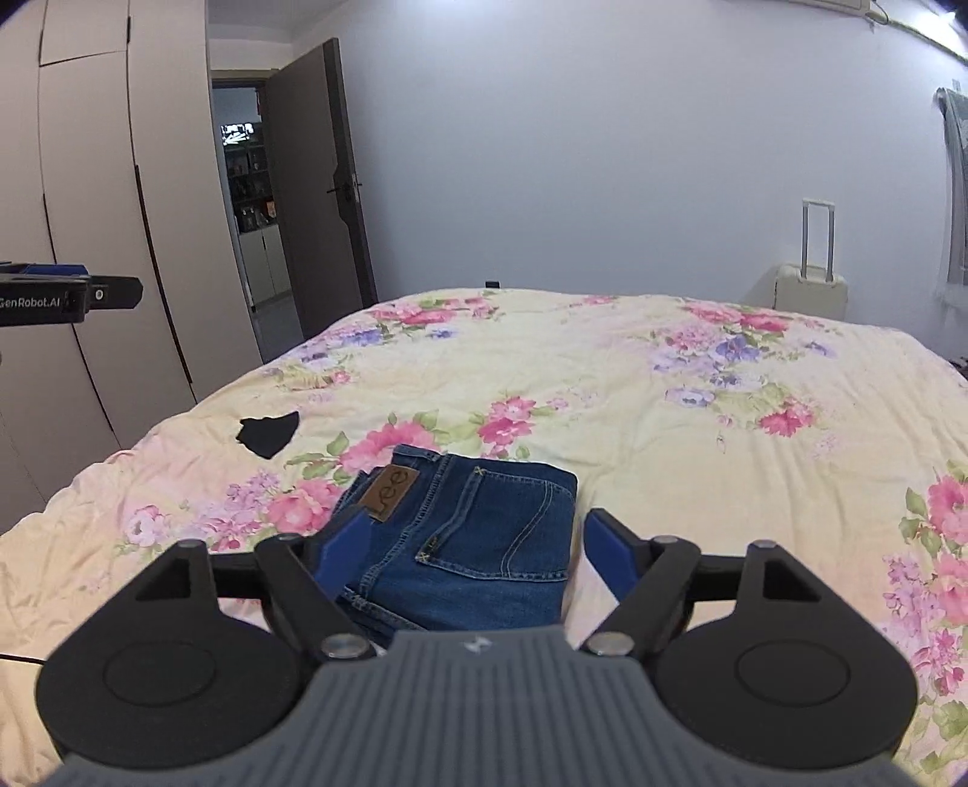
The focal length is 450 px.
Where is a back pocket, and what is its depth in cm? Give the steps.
Location: (509, 528)
Opposite edges: (451, 517), (570, 541)
Span in pixels = √((570 - 451)² + (541 - 517)²) = 121 px
Real span ≈ 12.2 cm
Depth = focal length · real span / span in pixels = 450 · 12.2 / 121 = 45.4 cm
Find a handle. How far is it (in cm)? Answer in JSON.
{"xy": [821, 203], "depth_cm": 135.7}
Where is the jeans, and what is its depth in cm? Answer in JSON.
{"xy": [475, 545], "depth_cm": 41.8}
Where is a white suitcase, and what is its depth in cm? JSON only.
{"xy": [811, 290], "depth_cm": 154.2}
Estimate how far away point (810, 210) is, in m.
1.417
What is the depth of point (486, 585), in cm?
37.6
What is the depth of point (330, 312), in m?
2.812
